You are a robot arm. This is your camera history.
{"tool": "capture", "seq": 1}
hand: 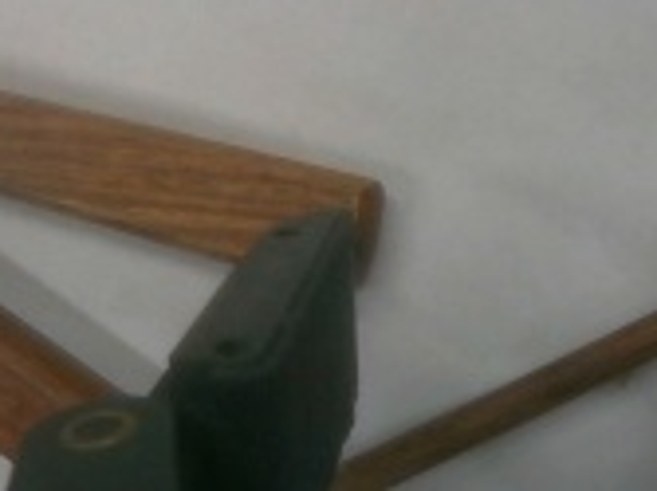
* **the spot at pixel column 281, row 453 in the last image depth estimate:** 71 mm
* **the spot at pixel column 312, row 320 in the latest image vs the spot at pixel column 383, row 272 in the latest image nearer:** The spot at pixel column 312, row 320 in the latest image
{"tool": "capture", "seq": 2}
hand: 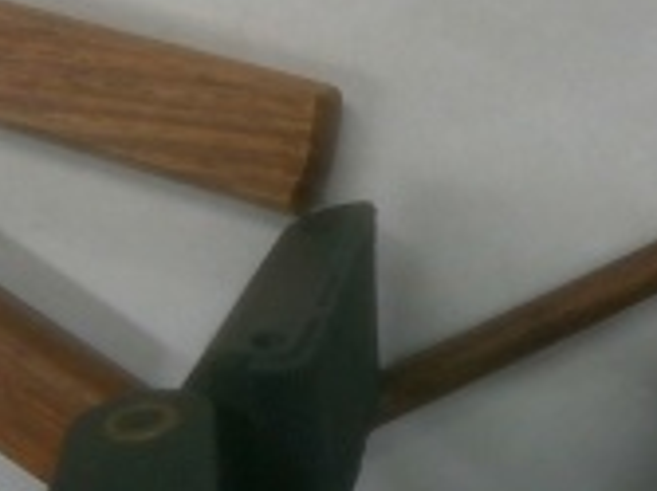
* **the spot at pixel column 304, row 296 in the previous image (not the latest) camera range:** 78 mm
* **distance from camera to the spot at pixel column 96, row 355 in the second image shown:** 118 mm
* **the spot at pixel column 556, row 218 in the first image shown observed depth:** 118 mm
